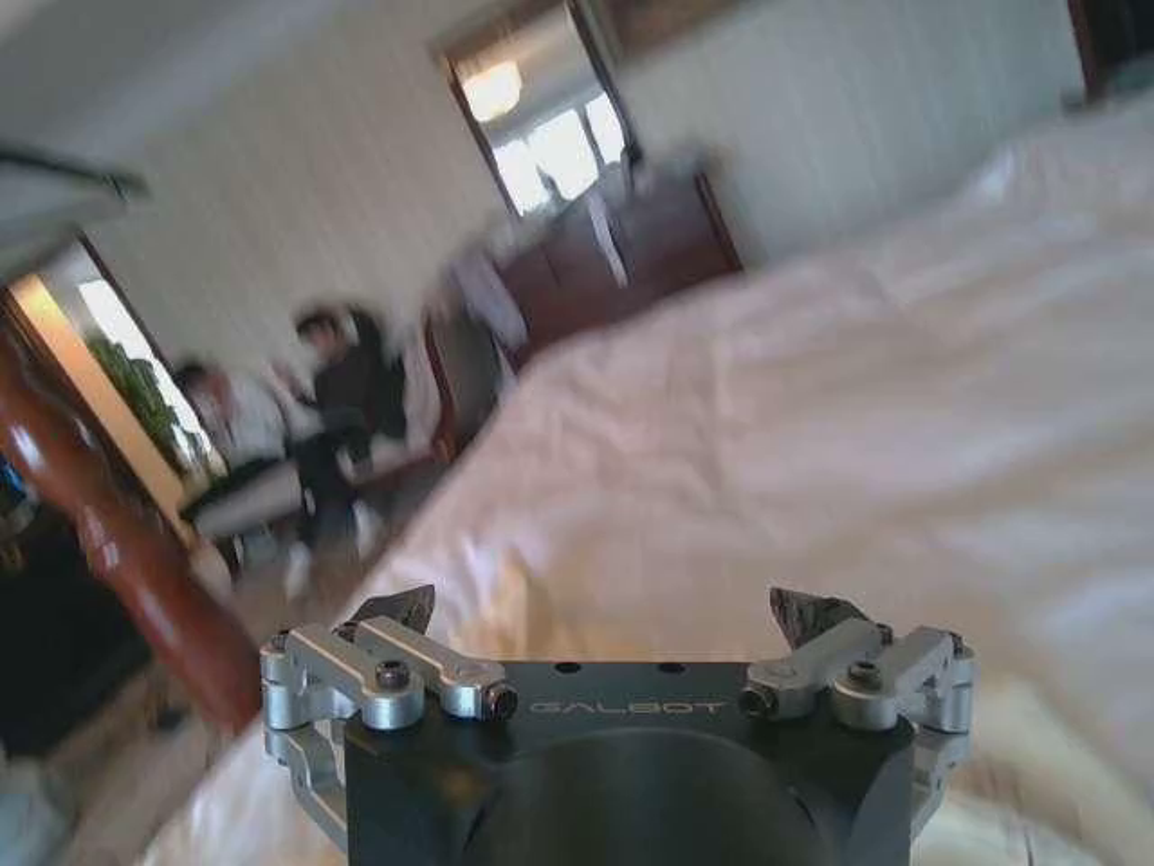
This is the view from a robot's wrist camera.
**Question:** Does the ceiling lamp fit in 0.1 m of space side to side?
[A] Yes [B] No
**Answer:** B

